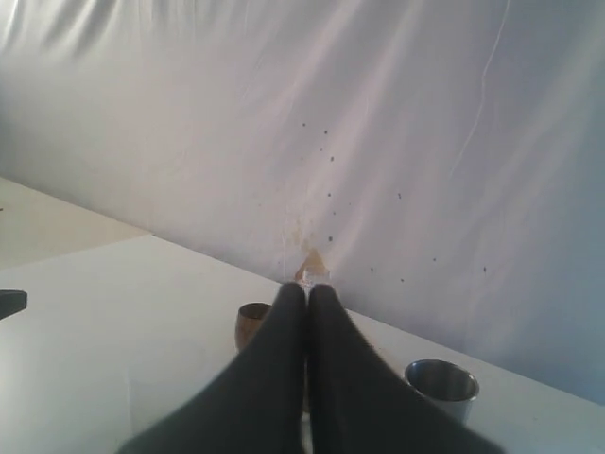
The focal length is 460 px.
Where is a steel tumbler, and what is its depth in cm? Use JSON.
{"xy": [441, 382], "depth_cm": 61.5}
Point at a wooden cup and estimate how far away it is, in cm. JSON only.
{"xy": [249, 321], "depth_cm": 81.2}
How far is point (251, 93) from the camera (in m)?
1.037
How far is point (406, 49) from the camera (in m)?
0.835
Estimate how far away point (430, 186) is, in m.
0.876
